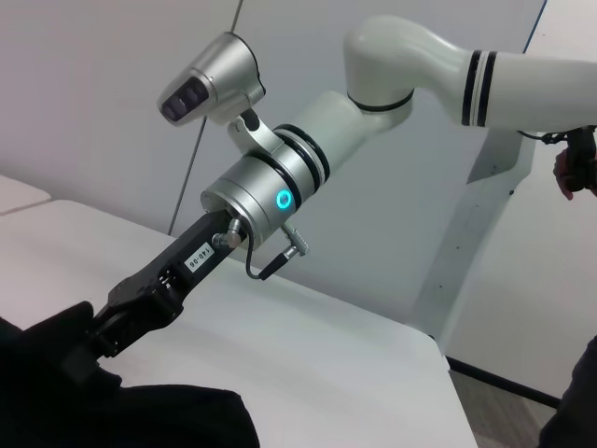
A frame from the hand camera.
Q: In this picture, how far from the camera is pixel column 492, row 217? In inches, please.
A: approx. 87.1 inches
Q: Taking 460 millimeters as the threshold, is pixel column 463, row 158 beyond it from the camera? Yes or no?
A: yes
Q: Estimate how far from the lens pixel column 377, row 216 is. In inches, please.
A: approx. 32.3 inches
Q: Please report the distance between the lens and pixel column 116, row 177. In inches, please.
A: approx. 33.1 inches
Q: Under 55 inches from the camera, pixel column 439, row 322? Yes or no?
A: no
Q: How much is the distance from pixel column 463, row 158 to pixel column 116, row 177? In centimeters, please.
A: approx. 50.0 centimeters
